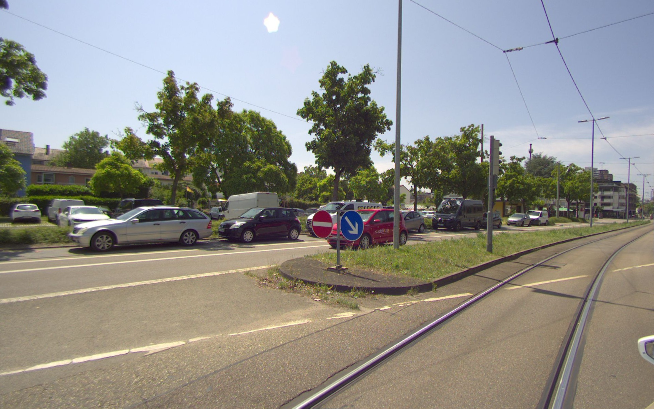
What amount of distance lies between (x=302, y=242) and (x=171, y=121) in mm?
7387

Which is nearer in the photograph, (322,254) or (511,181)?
(322,254)

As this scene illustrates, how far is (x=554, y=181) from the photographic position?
67.7 meters

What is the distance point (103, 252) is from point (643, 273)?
15281 millimetres

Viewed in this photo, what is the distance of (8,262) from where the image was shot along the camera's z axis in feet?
27.6

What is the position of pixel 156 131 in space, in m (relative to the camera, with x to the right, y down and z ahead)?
(-7.55, -3.18, 14.62)

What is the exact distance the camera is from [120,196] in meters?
35.1

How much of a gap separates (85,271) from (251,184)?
102ft

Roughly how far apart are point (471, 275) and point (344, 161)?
13.7m

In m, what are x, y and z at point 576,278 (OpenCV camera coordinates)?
(5.83, 1.61, 7.91)

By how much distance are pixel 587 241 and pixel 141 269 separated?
66.5 ft

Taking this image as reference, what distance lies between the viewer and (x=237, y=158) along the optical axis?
39.6 metres

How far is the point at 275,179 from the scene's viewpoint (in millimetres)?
39135

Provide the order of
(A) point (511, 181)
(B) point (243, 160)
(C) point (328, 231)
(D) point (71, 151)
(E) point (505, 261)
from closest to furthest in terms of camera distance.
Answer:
(C) point (328, 231)
(E) point (505, 261)
(B) point (243, 160)
(A) point (511, 181)
(D) point (71, 151)

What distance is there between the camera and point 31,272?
717cm

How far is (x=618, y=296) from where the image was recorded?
621 cm

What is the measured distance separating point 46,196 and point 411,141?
3643 centimetres

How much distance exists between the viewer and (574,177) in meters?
63.8

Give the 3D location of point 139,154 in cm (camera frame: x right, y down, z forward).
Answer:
(-800, -210, 1409)

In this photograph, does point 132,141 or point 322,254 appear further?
point 132,141

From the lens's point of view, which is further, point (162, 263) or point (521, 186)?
point (521, 186)

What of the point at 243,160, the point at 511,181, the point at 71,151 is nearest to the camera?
the point at 243,160

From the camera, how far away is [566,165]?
67.7 metres
